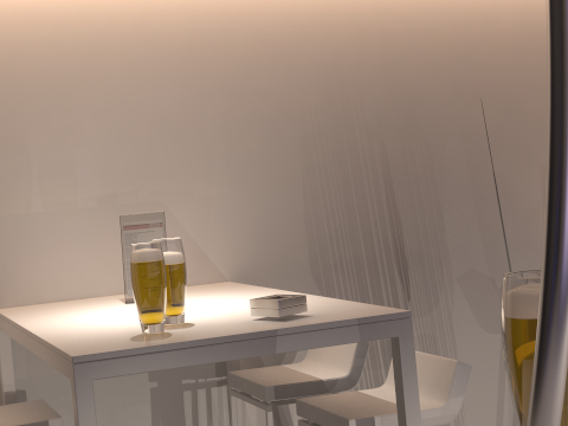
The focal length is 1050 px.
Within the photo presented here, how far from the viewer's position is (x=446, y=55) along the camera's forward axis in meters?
4.88

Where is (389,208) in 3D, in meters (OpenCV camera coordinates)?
(0.47, -0.02, 4.76)

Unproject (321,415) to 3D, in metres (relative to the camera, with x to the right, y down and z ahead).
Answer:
(0.12, 0.66, 3.44)

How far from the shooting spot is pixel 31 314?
379cm

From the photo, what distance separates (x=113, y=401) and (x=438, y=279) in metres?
1.59

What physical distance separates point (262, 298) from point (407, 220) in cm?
178

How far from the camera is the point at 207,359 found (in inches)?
112

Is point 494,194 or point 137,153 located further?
point 494,194

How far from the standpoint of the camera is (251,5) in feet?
14.8

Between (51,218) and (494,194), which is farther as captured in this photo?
(494,194)

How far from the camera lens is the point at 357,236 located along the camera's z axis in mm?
4699

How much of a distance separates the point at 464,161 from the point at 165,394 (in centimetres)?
174

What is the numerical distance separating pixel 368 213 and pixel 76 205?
1.32m

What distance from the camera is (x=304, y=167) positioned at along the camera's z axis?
4.60m

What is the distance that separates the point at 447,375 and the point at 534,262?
1.77 m

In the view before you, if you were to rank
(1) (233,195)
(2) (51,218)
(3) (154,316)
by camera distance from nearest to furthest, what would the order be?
(3) (154,316), (2) (51,218), (1) (233,195)

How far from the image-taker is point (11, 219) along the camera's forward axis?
4093 millimetres

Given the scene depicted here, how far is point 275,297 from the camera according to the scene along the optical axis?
10.4 ft

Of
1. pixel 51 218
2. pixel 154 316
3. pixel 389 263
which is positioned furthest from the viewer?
pixel 389 263

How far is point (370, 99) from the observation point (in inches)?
186

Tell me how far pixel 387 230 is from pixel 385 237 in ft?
0.11

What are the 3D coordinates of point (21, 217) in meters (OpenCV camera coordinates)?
(-1.04, 0.02, 4.11)

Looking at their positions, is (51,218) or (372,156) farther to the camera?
(372,156)
